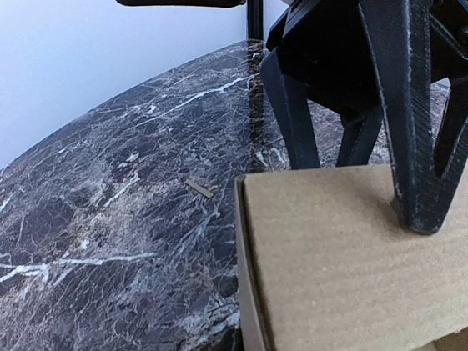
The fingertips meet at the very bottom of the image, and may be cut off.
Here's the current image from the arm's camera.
<question>Ignoring left-right and up-down, how far ahead of the fingers along the gripper's axis is the tiny scrap at (198, 188)?</question>
<answer>~149 mm.</answer>
<question>Do we move right or left to line up with the tiny scrap at (198, 188)?</question>
<answer>Left.</answer>
